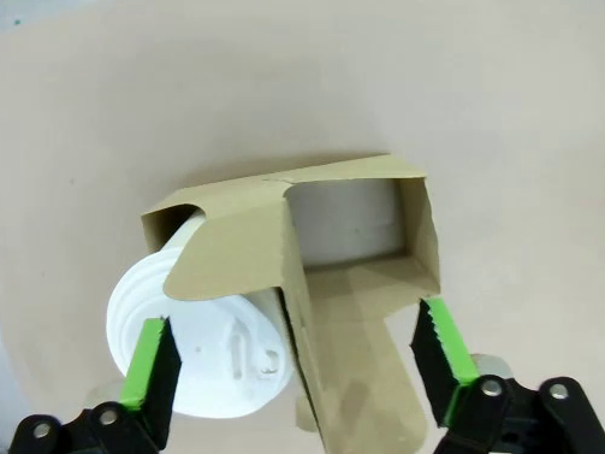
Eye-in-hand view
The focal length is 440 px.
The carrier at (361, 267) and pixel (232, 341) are 19 centimetres apart.
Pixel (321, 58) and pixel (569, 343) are 38 centimetres apart.
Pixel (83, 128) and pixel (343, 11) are 23 centimetres apart.
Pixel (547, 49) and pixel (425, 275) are 23 centimetres apart.
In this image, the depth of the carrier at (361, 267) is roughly 35 centimetres.
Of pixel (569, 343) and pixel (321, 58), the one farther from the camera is pixel (569, 343).
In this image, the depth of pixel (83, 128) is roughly 33 centimetres.
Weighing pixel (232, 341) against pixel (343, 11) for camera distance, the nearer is pixel (232, 341).
